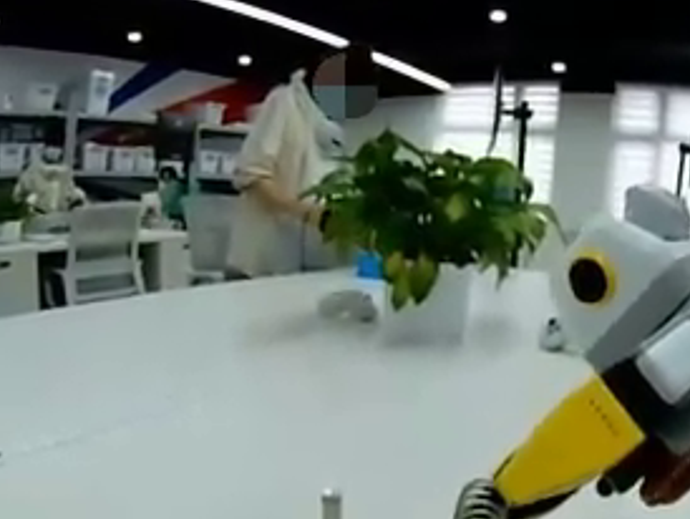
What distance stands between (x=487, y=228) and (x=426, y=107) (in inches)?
220.97

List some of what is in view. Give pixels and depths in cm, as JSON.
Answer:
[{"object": "potted plant", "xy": [426, 212], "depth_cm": 78.3}]

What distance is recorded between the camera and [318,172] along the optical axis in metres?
1.738

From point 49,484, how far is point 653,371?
42.5 centimetres

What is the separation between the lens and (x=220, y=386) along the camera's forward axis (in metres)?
0.604

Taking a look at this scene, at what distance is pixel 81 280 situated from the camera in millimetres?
2828

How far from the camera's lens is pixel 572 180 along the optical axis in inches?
204.15

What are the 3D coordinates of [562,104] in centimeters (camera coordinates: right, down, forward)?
(231.3, -178.0, 538.6)

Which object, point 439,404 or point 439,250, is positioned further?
point 439,250

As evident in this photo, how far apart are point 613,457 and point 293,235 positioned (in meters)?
1.573

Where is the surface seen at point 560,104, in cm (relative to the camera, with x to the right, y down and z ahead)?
(229.0, -178.2, 540.5)

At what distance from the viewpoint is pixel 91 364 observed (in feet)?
2.193

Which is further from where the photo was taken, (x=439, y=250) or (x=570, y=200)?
(x=570, y=200)

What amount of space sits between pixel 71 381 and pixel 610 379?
62.8cm

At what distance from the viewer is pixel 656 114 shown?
4744 millimetres

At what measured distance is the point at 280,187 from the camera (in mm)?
1654

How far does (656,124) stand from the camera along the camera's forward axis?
15.569 feet

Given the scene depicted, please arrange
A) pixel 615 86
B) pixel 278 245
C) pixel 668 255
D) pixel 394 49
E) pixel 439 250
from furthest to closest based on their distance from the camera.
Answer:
pixel 394 49 → pixel 615 86 → pixel 278 245 → pixel 439 250 → pixel 668 255
